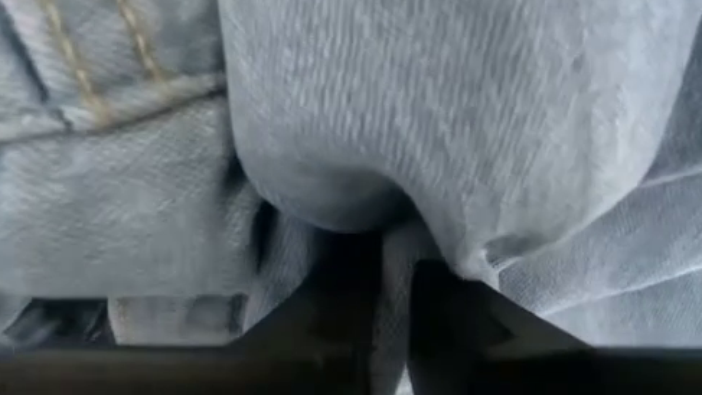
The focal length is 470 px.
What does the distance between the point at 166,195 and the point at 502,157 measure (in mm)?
58

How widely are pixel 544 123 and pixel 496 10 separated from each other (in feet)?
0.062

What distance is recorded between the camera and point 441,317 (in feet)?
0.238

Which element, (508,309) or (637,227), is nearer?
(508,309)

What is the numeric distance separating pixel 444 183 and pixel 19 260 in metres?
0.077

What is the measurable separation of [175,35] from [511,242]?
0.223 feet

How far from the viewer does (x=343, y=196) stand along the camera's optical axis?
8.3 cm

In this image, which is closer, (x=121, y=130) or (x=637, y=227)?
(x=121, y=130)

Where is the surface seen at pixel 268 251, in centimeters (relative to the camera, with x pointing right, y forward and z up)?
(-1.7, 9.4, -1.1)

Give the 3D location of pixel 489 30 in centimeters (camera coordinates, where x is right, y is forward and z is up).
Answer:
(2.0, 6.8, 2.4)

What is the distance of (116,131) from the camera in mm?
79

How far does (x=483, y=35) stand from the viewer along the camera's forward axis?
0.068 m

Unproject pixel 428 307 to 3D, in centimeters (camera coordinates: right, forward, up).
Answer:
(1.3, 7.9, -1.8)

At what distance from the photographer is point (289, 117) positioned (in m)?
0.075

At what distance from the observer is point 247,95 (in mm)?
76

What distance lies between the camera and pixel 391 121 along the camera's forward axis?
7.3cm

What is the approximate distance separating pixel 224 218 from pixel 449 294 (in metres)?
0.043

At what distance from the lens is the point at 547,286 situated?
0.113 metres

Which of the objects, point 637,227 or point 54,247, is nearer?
point 54,247

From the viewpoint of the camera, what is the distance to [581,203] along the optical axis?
81 millimetres

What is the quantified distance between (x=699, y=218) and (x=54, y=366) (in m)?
0.131
